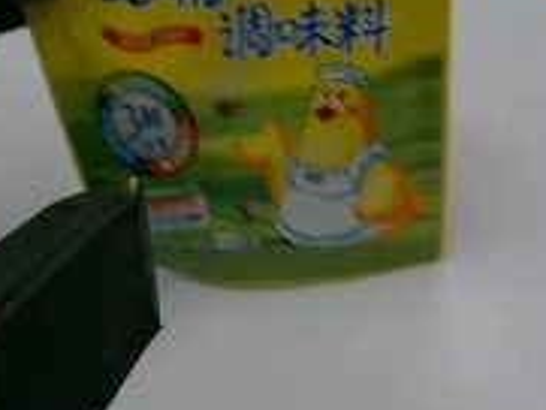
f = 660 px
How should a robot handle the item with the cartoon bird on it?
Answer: Grip it gently but securely, without squeezing hard or puncturing it, so that it doesn't burst or spill.
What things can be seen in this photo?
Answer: There is a yellow and green seasoning pouch on a white surface, with dark gripper parts at the left edge.
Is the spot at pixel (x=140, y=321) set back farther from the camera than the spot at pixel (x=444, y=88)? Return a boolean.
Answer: false
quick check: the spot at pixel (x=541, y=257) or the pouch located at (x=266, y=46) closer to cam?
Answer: the pouch located at (x=266, y=46)
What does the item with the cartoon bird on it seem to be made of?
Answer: Thin, flexible plastic film
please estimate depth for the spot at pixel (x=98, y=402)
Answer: approximately 83 millimeters
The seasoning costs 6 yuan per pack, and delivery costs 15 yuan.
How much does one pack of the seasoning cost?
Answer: One pack of the seasoning costs 6 yuan.
